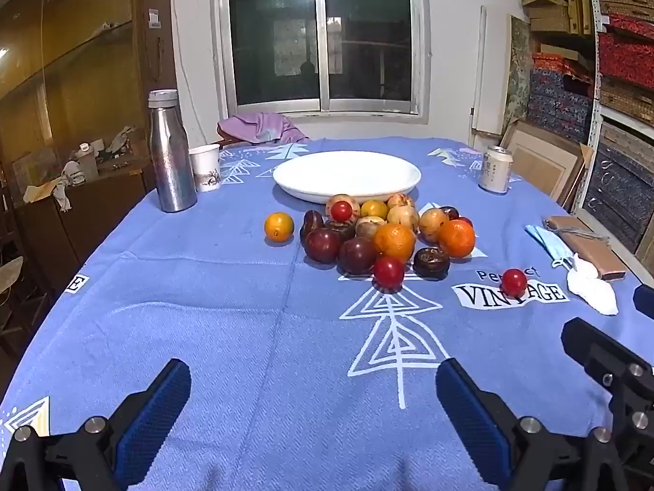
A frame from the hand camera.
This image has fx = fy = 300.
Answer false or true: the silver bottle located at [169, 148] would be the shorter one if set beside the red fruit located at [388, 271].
false

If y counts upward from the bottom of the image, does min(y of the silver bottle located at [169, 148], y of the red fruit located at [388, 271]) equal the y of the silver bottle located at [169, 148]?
no

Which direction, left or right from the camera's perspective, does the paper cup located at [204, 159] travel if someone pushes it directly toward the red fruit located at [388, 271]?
right

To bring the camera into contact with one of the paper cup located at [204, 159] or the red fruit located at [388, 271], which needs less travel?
the red fruit

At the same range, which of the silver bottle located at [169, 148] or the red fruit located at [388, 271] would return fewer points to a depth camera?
the red fruit

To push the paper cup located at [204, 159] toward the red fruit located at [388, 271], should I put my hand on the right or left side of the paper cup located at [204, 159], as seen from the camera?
left

